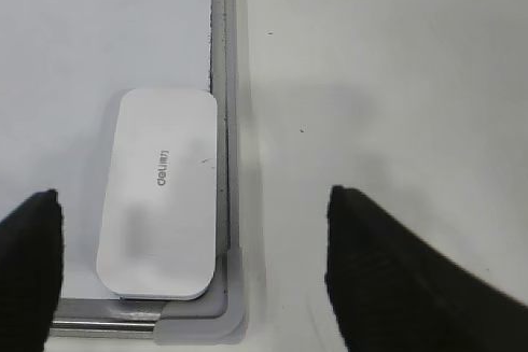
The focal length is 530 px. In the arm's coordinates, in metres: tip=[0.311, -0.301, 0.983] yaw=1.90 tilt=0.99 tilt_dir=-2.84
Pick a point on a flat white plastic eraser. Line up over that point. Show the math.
Flat white plastic eraser: at (161, 194)
Where the gripper would land: (176, 348)
Gap right in the picture ≈ -0.009 m
Gap up in the picture ≈ 0.072 m
Picture right, in the arm's axes = (cos(yaw), sin(yaw)) = (cos(1.90), sin(1.90)) = (-0.323, 0.946)
Picture up, in the arm's axes = (-sin(yaw), cos(yaw)) = (-0.946, -0.323)
Move = gap right × picture right + gap up × picture up = -0.009 × (-0.323, 0.946) + 0.072 × (-0.946, -0.323) = (-0.065, -0.032) m
Target = tip + move = (0.311, -0.301) + (-0.065, -0.032) = (0.246, -0.333) m
Distance to move = √((-0.065)² + (-0.032)²) = 0.072 m
Lined up before the move (within 0.02 m)? 0.072 ≥ 0.02, so no
